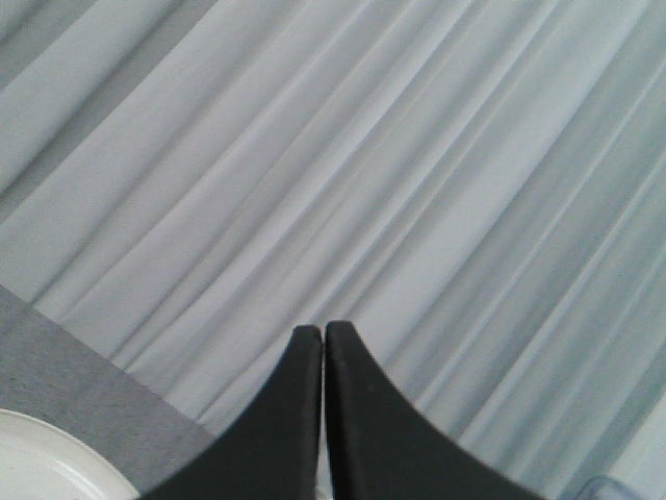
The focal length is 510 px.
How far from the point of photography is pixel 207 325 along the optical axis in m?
0.77

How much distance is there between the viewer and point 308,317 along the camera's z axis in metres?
0.81

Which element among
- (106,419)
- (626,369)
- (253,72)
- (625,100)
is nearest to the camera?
(106,419)

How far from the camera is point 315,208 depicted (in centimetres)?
82.0

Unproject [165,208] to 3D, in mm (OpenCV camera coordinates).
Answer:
(-226, -30, 753)

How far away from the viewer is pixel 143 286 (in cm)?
74.5

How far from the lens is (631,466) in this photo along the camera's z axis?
1060mm

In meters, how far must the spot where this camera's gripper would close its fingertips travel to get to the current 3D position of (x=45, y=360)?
0.57

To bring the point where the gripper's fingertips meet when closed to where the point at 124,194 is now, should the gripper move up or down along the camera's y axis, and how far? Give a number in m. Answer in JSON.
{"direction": "up", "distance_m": 0.080}

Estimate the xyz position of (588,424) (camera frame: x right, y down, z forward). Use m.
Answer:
(0.516, 0.378, 1.010)

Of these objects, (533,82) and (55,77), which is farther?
(533,82)

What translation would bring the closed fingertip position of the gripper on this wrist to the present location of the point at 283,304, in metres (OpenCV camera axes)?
(-0.060, 0.089, 0.697)

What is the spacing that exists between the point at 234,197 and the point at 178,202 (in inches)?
3.33

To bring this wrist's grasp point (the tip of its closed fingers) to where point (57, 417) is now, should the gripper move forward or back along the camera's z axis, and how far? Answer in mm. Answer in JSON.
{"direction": "forward", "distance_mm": 378}

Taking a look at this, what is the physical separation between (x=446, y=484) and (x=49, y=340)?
697 mm

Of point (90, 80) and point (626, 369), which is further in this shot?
point (626, 369)

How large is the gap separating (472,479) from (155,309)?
75.5 cm

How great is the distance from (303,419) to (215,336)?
2.452ft

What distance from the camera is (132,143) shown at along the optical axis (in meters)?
0.73

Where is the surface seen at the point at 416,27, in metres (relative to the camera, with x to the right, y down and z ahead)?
(0.152, -0.323, 0.831)

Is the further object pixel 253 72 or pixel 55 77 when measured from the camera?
pixel 253 72

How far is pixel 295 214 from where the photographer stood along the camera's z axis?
791 mm

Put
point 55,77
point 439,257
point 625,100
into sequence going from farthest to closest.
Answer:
point 625,100, point 439,257, point 55,77

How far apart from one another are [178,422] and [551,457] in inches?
28.34

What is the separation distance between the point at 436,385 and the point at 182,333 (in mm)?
440

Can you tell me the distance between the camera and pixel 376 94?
2.713 ft

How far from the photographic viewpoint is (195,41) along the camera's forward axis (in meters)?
0.74
